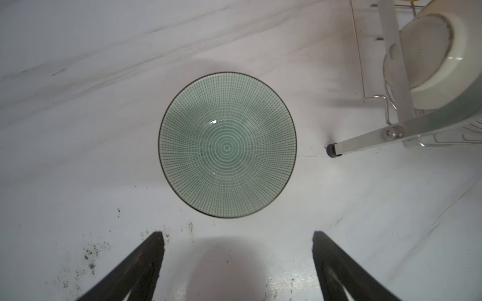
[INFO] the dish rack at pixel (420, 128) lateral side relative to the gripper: right
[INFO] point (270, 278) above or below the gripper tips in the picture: below
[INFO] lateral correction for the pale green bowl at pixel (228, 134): 9 mm left
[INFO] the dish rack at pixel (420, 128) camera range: 111 mm
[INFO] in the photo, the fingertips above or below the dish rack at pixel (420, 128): below
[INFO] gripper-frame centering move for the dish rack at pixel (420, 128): 121 mm right / 48 mm up
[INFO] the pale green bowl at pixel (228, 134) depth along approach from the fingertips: 110 mm
